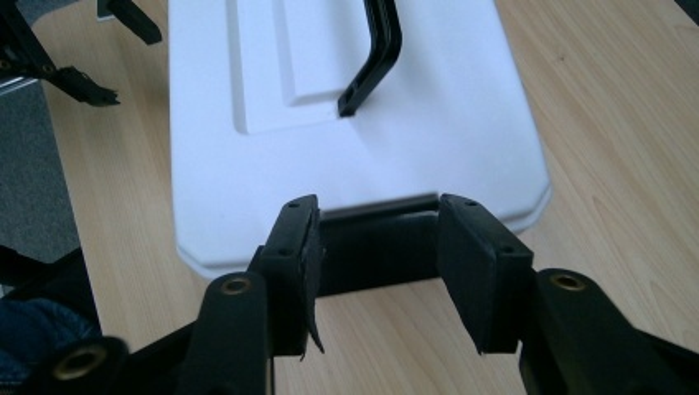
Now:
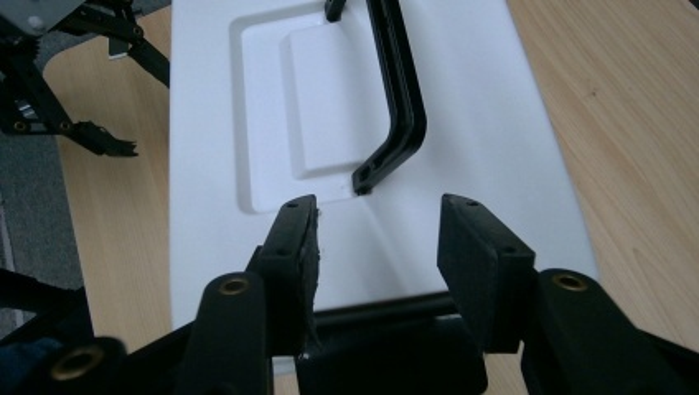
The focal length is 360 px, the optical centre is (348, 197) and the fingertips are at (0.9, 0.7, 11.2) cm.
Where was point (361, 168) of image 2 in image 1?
[346, 92]
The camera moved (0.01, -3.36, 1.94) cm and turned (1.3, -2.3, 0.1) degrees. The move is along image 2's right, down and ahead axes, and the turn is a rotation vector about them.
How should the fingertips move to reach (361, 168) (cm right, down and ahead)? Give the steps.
Match in image 1: (346, 92)
Lens distortion: small
With the camera's turn undone = (346, 92) rotated by (-1.3, 2.3, -0.1) degrees = (360, 101)
Shift in y = 101 - 168 = -67 px
Pixels from centre = 101 - 197 = -96 px
Depth = (focal length · move down - pixels from centre · move ahead) / shift = (360 · (-3.36) - (-96) · 1.94) / (-67) = (-1209.6 - (-186.24)) / (-67) = -1023.36 / (-67) = 15.3 cm
Right of the camera = (x - centre x) · depth / focal length = (361 - 348) · 15.3 / 360 = 0.6 cm
Down from the camera = (y - centre y) · depth / focal length = (168 - 197) · 15.3 / 360 = -1.2 cm
From the fingertips = (right, down, depth) - fingertips = (0.6, -1.2, 15.3) - (0.9, 0.7, 11.2) = (-0.3, -1.9, 4.1) cm
Between the fingers? no
